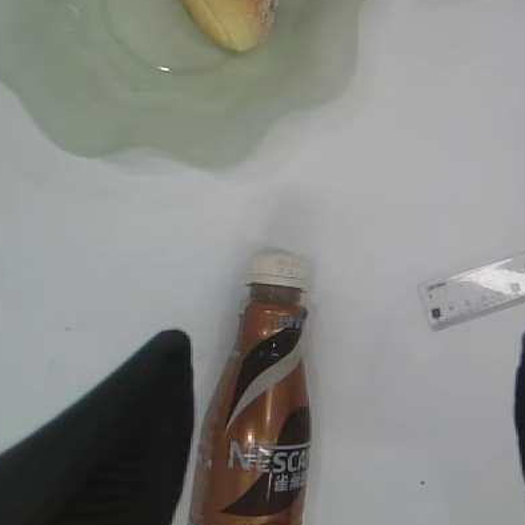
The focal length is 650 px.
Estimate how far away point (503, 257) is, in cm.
40.1
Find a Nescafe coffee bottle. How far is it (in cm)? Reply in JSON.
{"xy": [252, 465], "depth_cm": 32.2}
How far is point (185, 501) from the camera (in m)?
0.37
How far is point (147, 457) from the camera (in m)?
0.10
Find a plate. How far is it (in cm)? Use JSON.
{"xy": [65, 11], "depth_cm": 37.2}
